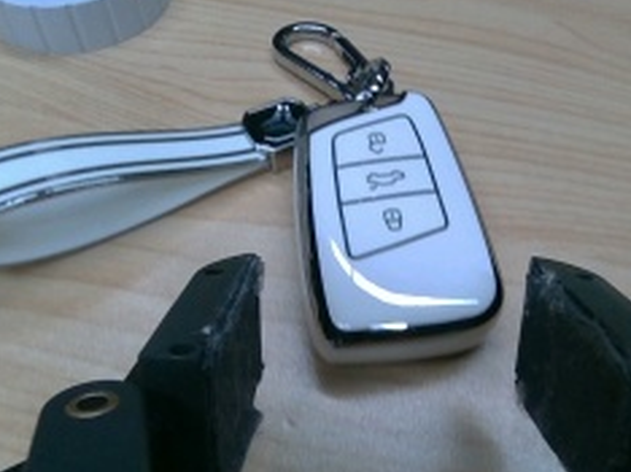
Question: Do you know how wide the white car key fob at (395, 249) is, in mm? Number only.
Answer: 37

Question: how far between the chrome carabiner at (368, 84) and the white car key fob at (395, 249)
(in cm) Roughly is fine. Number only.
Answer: 6

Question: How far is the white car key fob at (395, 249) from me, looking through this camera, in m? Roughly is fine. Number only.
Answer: 0.12

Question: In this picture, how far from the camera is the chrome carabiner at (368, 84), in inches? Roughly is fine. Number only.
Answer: 6

